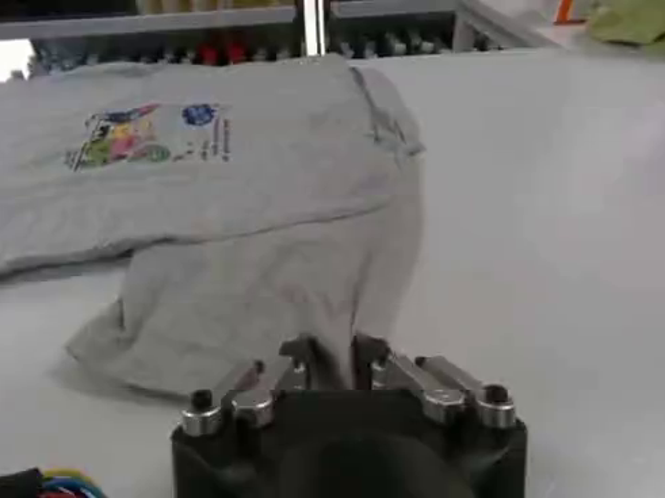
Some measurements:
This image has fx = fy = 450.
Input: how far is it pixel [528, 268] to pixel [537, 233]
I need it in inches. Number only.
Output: 1.4
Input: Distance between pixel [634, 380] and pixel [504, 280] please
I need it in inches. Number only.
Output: 3.1
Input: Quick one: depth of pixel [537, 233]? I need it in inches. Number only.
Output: 11.6
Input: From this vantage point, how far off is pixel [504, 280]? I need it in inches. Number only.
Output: 10.3
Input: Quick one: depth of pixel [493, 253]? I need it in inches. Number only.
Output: 11.1
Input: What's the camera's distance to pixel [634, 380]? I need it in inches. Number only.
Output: 8.3
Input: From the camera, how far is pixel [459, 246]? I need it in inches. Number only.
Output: 11.3
